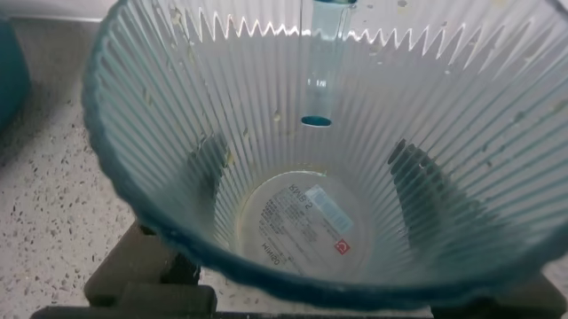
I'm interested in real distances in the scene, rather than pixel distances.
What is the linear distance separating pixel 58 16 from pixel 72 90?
0.11 metres

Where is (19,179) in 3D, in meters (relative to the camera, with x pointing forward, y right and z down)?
(0.198, -0.182, 0.012)

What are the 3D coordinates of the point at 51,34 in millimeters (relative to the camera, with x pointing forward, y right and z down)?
(271, -219, -122)

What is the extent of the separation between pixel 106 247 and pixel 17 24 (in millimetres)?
255

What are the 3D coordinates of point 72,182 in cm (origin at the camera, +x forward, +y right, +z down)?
(19.8, -14.5, 1.4)

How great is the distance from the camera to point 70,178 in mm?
199

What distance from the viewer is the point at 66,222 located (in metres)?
0.18

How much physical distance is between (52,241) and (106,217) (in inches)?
1.30

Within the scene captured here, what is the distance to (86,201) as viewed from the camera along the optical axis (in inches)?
7.52

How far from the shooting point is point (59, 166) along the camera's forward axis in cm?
20.3

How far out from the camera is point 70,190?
7.68 inches

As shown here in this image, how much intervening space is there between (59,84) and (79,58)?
0.03 meters

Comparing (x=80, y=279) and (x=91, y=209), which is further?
(x=91, y=209)

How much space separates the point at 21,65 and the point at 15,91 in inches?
0.81

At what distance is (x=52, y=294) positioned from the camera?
0.16 metres

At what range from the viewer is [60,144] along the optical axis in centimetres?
21.2

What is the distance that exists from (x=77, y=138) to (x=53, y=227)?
6.8 centimetres

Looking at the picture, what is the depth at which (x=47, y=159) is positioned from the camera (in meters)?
0.21

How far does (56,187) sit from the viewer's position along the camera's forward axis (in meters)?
0.20
